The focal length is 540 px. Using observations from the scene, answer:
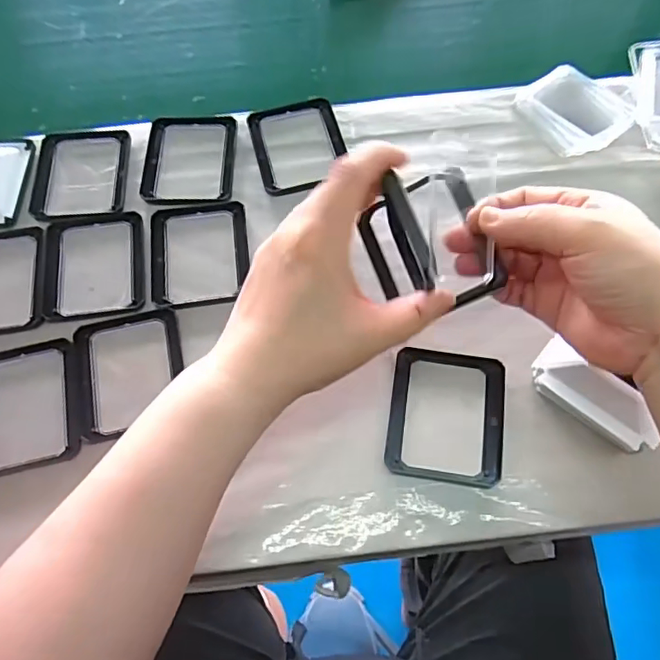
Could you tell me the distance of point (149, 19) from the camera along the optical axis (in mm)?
523

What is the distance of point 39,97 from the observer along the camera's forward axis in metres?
0.48

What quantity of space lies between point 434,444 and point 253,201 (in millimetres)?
218

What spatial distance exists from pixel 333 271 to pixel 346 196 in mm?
35

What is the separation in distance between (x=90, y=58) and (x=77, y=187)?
157mm

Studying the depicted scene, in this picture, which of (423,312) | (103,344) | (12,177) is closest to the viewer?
(423,312)

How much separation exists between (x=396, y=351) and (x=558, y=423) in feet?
0.36

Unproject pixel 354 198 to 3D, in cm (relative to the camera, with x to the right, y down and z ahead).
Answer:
(1.1, -6.1, 25.2)

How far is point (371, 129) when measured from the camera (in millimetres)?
440

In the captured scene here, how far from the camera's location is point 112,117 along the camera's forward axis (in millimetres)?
465

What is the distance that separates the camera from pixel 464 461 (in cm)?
32.8

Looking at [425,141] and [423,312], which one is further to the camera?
[425,141]

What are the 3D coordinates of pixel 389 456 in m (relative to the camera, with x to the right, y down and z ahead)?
(0.035, 0.076, 0.326)

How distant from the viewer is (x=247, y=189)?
0.41 metres

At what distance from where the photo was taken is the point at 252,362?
248mm

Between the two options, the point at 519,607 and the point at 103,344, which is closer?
the point at 103,344

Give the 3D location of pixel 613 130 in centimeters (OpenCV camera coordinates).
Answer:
(21.1, -14.9, 40.6)

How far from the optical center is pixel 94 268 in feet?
1.28

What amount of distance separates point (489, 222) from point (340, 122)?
0.706 feet

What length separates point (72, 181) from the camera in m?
0.42

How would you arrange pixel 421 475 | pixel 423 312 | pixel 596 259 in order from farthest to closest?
pixel 421 475, pixel 423 312, pixel 596 259

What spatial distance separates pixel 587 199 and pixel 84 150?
37.6cm

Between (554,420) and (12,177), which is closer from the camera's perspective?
(554,420)
